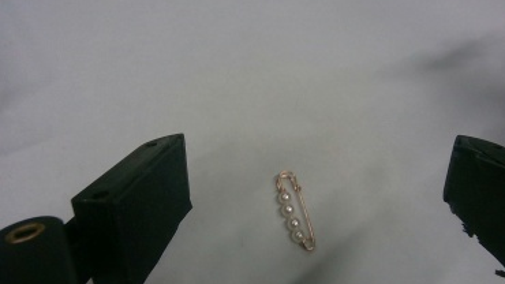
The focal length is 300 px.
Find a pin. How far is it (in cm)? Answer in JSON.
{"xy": [306, 240], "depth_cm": 13.1}
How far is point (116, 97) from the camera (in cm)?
15.5
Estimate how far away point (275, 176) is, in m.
0.147
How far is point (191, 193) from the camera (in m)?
0.133
